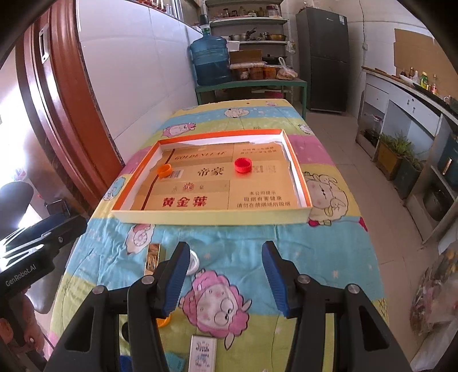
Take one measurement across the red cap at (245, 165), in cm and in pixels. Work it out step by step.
True span ≈ 3.1 cm
Opposite edges: (234, 165), (252, 165)
Span in the image = 252 - 234 = 18 px
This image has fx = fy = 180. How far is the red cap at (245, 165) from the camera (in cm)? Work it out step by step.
Distance = focal length * true span / span in the image = 180 * 3.1 / 18 = 31.0 cm
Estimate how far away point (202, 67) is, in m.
0.993
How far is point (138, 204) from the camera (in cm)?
28.9
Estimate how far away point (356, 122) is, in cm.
164.3
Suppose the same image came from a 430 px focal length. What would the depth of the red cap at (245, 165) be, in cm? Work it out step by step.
Distance = focal length * true span / span in the image = 430 * 3.1 / 18 = 74.1 cm
